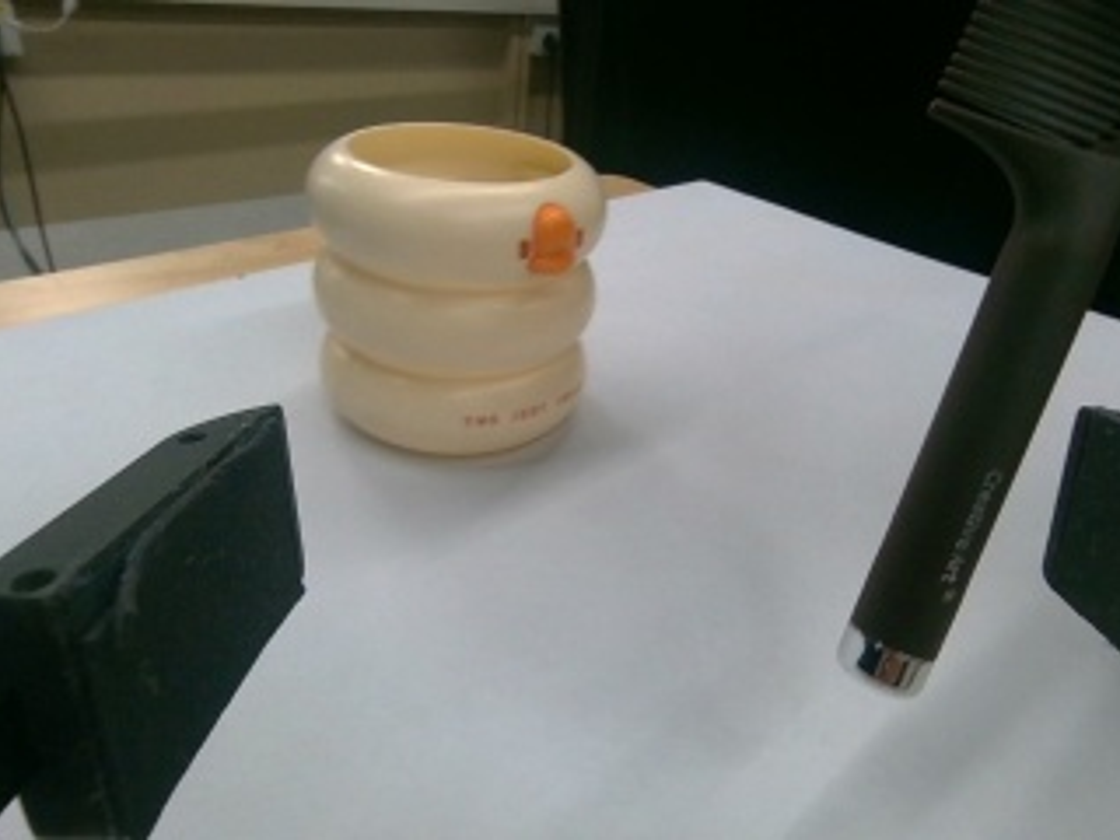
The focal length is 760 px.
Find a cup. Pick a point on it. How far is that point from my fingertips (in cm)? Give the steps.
Where the fingertips would meet: pixel (659, 434), depth: about 11.2 cm
Cup: pixel (460, 208), depth: about 22.8 cm
Ahead = object depth - fingertip depth = 22.8 - 11.2 = 11.6 cm
Right of the fingertips: about -4.9 cm
Down from the fingertips: about -6.6 cm
Straight-line distance = sqrt(ahead^2 + right^2 + down^2) = sqrt(11.6^2 + (-4.9)^2 + (-6.6)^2) = 14.2 cm
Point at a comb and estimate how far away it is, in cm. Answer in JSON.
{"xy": [1079, 78], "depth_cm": 13.3}
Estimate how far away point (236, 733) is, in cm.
17.9
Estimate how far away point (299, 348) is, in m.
0.34
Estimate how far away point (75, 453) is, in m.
0.26
